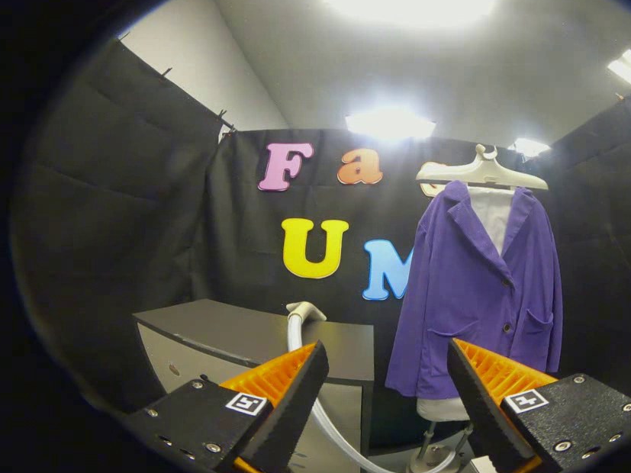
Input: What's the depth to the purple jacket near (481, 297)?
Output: Approximately 0.439 metres.
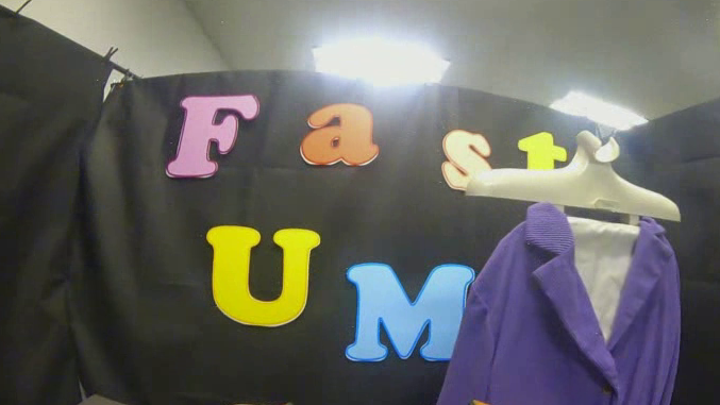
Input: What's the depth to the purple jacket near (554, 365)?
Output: Approximately 0.334 metres.
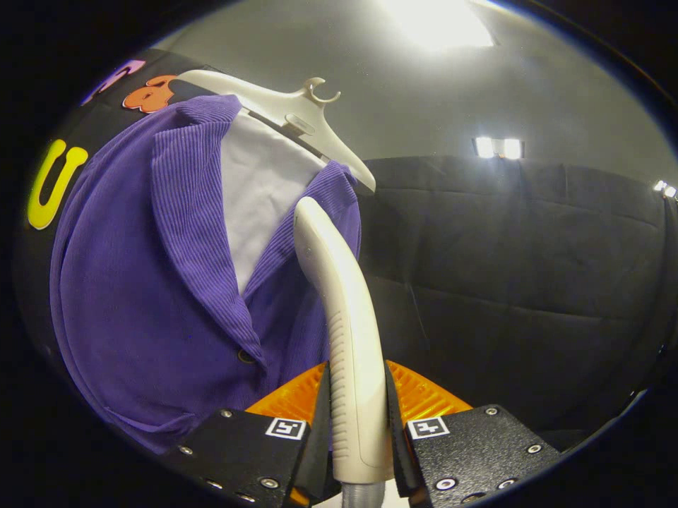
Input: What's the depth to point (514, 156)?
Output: Approximately 0.594 metres.
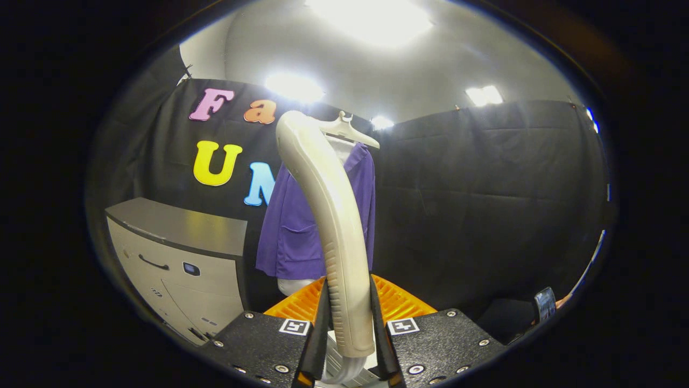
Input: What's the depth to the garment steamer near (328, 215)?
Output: Approximately 0.118 metres.
